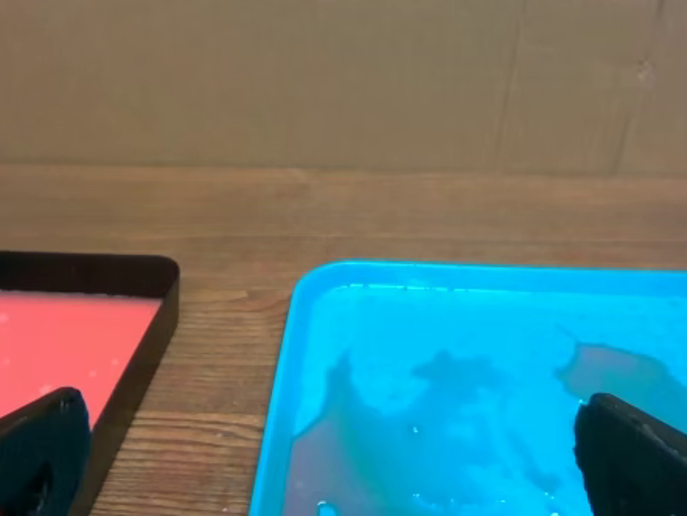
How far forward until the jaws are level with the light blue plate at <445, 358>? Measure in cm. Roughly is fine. 20 cm
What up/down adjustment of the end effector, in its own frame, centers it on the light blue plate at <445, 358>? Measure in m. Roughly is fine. down 0.15 m
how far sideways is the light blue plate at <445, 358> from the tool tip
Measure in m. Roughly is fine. right 0.07 m
